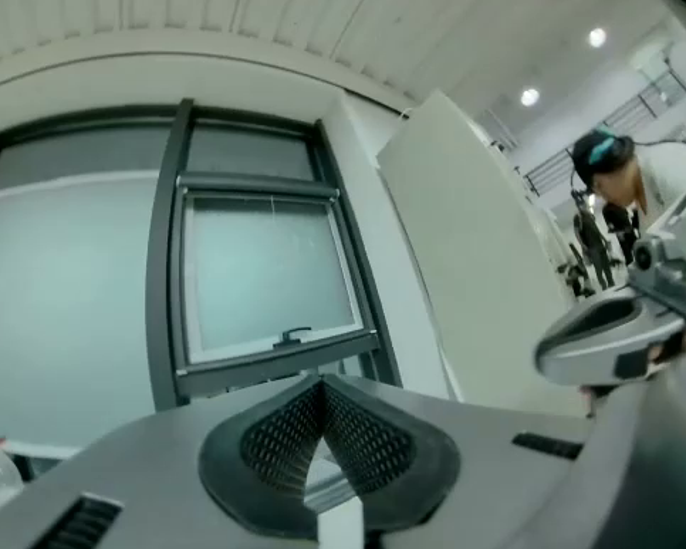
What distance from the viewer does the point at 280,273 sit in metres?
0.945

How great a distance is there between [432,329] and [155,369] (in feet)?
3.164

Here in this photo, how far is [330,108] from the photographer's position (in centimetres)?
128.6

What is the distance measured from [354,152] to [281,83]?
0.679 metres

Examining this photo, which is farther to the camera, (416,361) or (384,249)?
(384,249)

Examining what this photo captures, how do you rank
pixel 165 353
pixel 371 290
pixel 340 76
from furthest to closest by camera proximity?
pixel 340 76
pixel 371 290
pixel 165 353

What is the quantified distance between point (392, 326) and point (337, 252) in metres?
0.475

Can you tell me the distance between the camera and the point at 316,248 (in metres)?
1.089

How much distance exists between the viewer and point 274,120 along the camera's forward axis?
4.098ft

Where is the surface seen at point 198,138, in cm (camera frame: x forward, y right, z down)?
(101.7, -87.4, -85.3)

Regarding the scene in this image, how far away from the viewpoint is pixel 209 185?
802mm

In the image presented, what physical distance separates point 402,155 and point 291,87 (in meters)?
0.938

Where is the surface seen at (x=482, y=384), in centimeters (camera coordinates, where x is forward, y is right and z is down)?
(59.5, 45.5, 35.0)

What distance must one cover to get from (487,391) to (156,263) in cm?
118.5

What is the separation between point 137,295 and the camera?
588 mm

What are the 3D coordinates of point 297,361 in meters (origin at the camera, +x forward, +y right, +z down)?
(0.771, -0.169, 0.336)

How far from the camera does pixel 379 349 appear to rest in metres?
0.979

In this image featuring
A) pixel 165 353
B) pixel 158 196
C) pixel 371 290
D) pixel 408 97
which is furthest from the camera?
pixel 408 97

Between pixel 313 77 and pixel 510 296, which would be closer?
pixel 510 296

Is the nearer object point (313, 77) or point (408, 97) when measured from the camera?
point (313, 77)

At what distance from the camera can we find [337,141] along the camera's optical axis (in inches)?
49.04

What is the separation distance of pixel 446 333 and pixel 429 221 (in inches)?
15.92

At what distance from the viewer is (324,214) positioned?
1203mm
